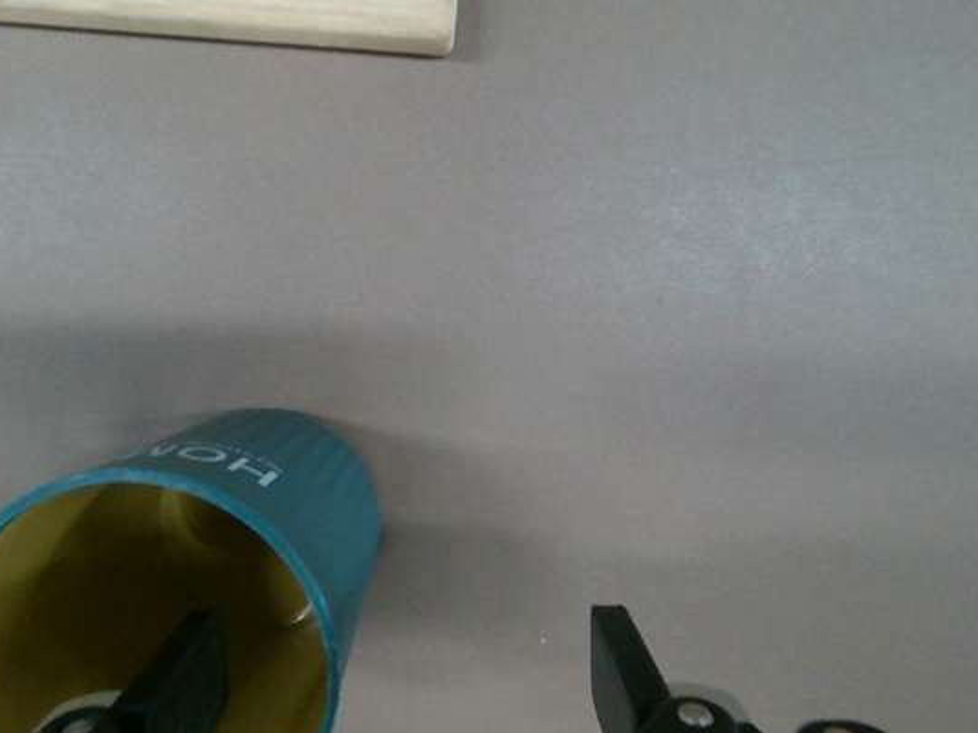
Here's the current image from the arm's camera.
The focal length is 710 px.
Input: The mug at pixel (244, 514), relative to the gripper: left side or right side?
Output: left
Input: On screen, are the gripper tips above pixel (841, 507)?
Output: no
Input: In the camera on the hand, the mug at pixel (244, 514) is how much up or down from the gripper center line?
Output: up by 1.4 inches
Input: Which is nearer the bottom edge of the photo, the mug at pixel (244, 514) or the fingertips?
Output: the fingertips
